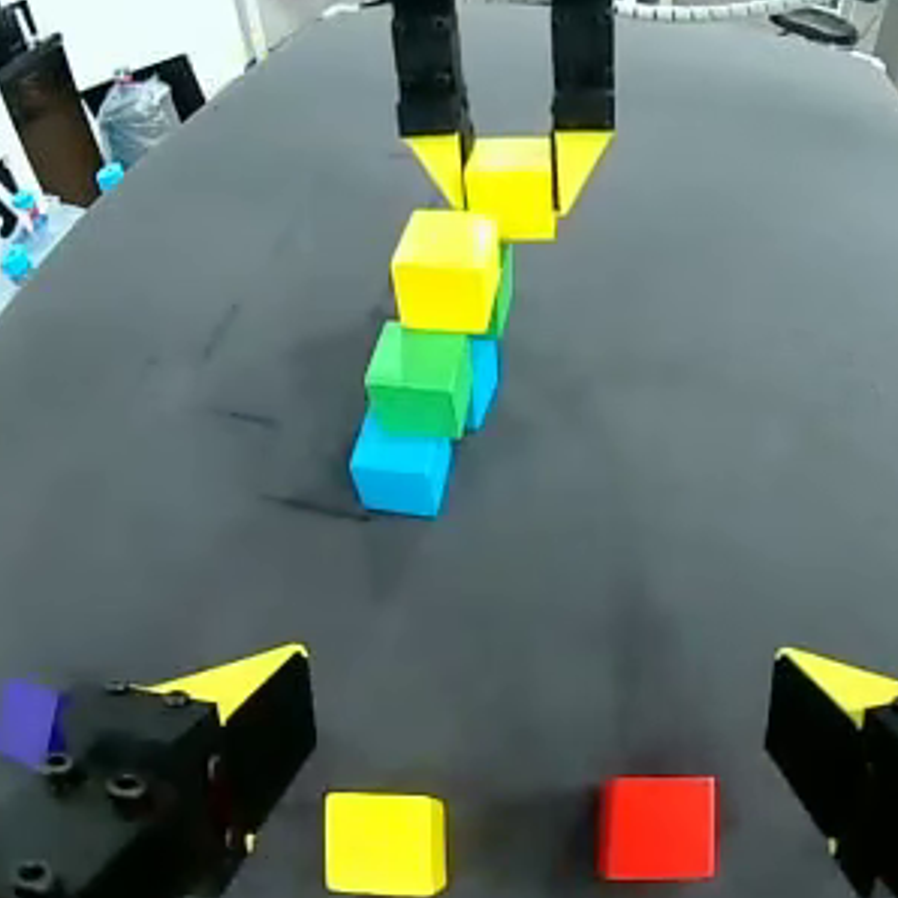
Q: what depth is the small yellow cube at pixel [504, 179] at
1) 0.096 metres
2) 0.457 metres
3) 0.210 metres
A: 3
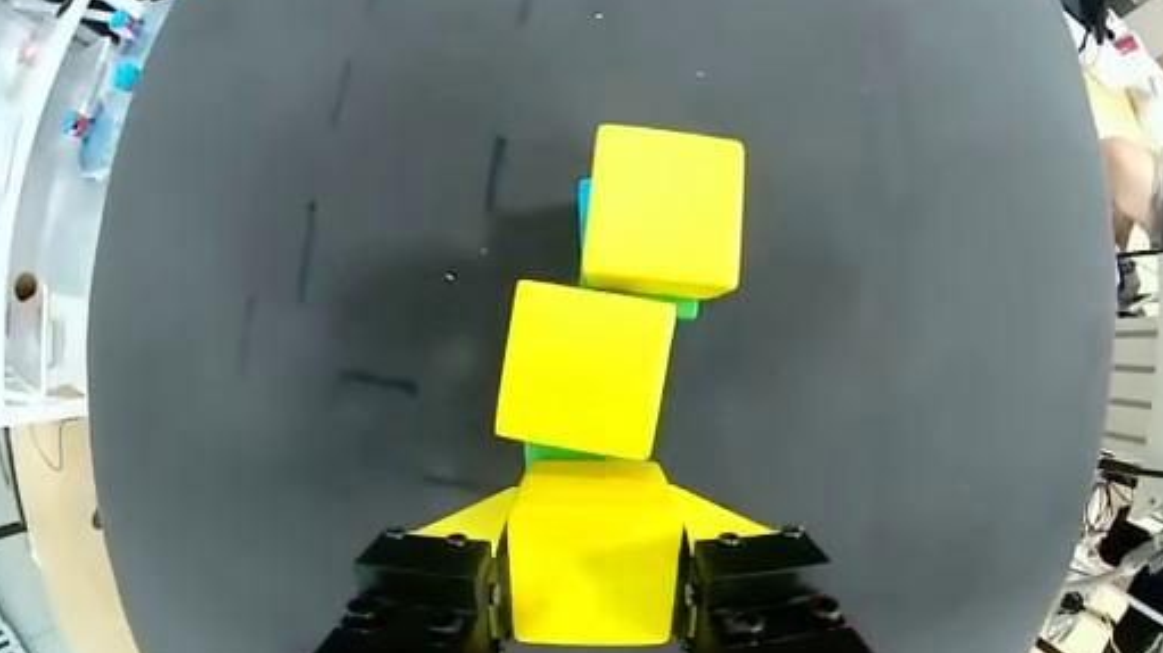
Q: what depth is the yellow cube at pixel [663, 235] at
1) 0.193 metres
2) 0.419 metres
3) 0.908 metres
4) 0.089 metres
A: 4
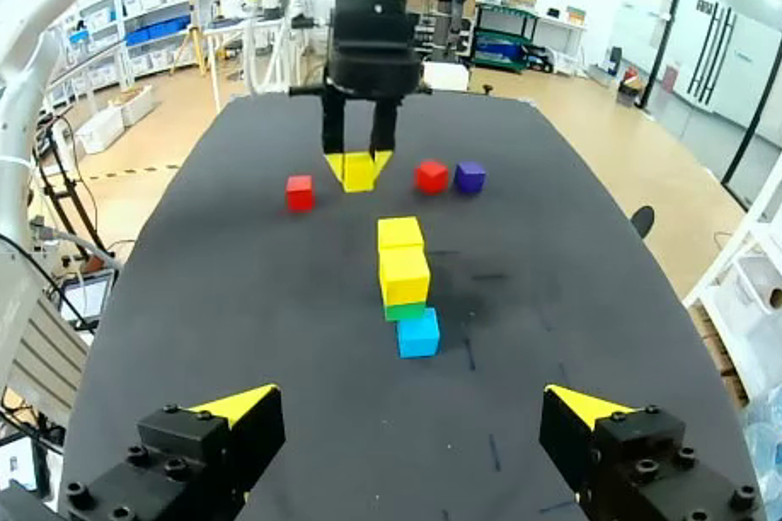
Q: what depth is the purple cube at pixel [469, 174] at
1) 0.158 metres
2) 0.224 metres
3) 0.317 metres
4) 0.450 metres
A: 4
